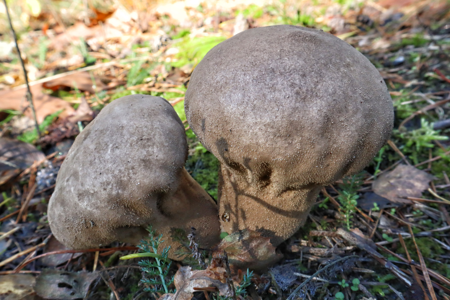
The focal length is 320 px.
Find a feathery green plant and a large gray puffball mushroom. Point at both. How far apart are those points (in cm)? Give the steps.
Feathery green plant: at (154, 265), depth ≈ 13.8 cm
Large gray puffball mushroom: at (285, 122), depth ≈ 11.9 cm
Offset across the image ≈ 7.9 cm
Depth offset = 13.8 − 11.9 = 1.9 cm
Straight-line distance = √(offset across the image² + depth offset²) = √(7.9² + 1.9²) = 8.1 cm
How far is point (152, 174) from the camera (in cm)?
13.6
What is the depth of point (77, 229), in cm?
14.6
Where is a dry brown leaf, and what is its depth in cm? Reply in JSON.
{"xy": [195, 283], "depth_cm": 13.7}
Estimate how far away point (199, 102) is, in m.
0.135
